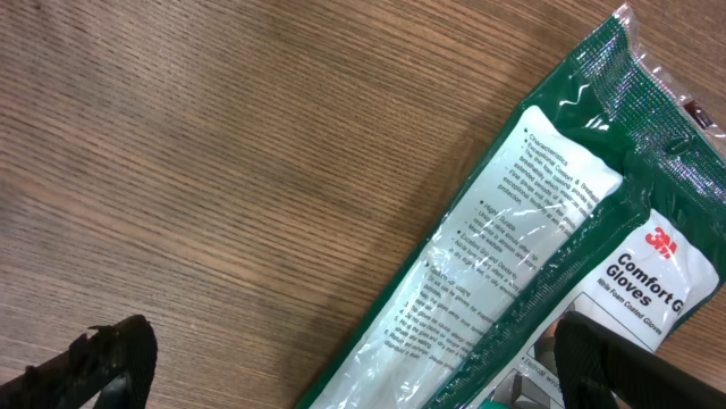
Operator: How far ahead along the tool axis is the packet at [591, 193] from the TCP?
Robot: 0.068 m
Operator: Where do I need to move, side to side and up and down, to be pointing at the packet at [591, 193]?
Robot: Right by 0.096 m, up by 0.010 m
